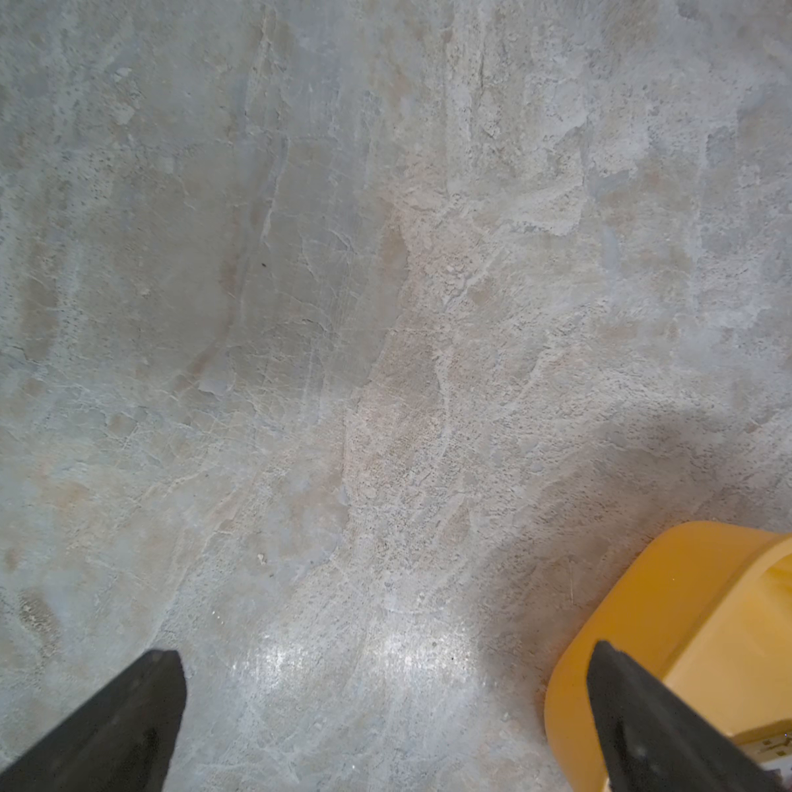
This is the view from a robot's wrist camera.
* **the yellow storage box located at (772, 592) depth along approach from fingertips:** 10.6 cm
* **the yellow storage box offset left or right of the fingertips:** 20.2 cm to the right
